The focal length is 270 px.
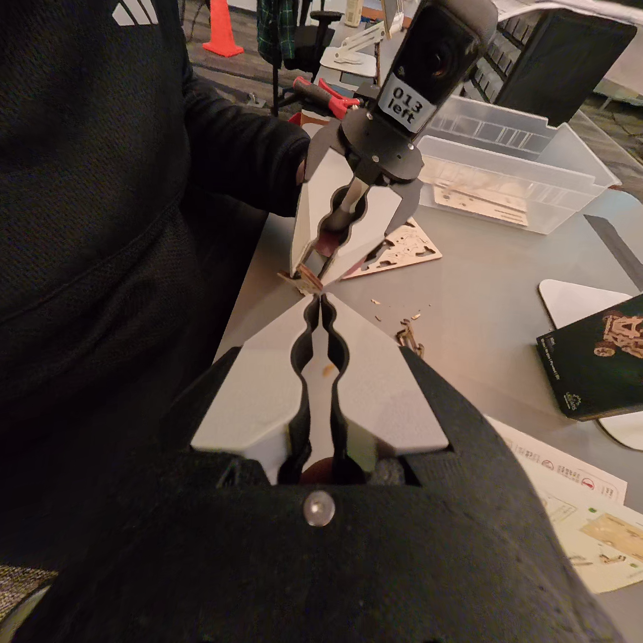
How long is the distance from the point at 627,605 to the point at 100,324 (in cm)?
42.1

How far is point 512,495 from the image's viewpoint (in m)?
0.06

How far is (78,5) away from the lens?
126mm

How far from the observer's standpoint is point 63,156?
139 millimetres

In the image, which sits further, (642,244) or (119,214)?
(642,244)

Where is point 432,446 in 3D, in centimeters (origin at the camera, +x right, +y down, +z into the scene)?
(2.6, 3.0, 6.4)

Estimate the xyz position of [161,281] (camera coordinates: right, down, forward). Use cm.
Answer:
(-12.9, -3.3, 21.7)

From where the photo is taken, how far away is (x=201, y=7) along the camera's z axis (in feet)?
10.13

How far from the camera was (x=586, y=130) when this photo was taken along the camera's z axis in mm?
3007

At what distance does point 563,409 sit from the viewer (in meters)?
0.27

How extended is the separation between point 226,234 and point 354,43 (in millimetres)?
889

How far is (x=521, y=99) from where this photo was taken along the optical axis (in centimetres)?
53.8

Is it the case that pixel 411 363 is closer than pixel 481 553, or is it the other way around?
pixel 481 553

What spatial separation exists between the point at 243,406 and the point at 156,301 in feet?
0.61

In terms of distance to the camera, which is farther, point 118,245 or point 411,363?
point 118,245

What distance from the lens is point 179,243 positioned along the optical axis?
9.19 inches

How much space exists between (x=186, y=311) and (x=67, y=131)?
0.15 m

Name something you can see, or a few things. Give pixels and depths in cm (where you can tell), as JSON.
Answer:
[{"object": "orange cone", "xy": [221, 31], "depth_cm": 257.3}, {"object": "dark product box", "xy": [598, 362], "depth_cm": 25.5}, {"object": "grey table", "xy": [487, 313], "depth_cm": 34.0}, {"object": "clear plastic bin", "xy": [504, 167]}, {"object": "cut-out plywood sheet", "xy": [407, 250], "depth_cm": 37.7}]
